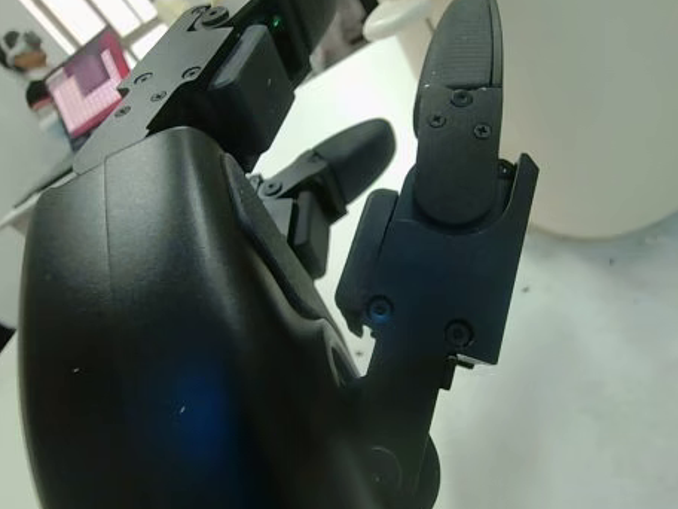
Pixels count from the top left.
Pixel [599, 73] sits 14.3 centimeters from the camera.
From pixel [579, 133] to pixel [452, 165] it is 10.8 centimeters.
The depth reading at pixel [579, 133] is 15.5 centimeters.
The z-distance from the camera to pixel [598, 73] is 14.3 centimeters.
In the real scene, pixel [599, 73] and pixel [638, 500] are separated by 13.4 centimeters, point to point.
